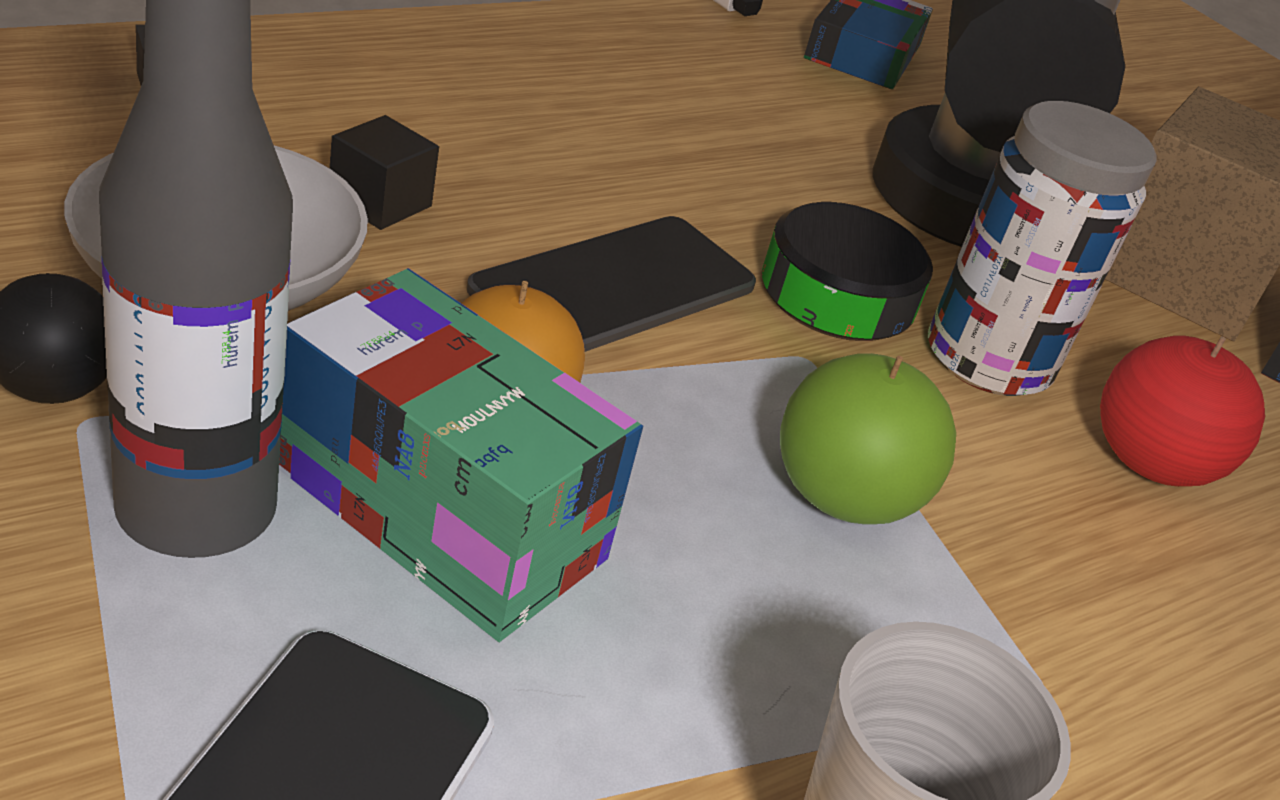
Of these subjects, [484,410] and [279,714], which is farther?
[484,410]

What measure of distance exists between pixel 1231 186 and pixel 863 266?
0.217m

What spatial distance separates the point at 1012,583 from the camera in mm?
594

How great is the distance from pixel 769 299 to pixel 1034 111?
0.534 ft

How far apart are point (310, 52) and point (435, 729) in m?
0.503

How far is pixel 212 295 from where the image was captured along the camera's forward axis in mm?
442

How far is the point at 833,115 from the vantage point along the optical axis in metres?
0.912

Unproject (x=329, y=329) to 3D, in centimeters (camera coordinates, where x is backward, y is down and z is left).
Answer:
(-51.7, -2.6, 11.5)

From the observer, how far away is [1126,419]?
0.645 meters

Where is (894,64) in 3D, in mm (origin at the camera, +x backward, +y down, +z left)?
(-951, -229, -174)

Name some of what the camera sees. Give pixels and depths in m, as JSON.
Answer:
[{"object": "jar", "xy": [1040, 247], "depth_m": 0.643}, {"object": "phone", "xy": [628, 278], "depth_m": 0.700}]

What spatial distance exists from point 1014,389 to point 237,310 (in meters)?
0.399

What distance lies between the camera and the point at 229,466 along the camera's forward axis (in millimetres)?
492

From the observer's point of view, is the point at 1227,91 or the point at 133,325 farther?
the point at 1227,91

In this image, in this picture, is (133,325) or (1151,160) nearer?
(133,325)

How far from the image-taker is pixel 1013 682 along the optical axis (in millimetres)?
414

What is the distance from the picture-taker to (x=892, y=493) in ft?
1.854

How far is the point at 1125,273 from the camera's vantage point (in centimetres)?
80.6
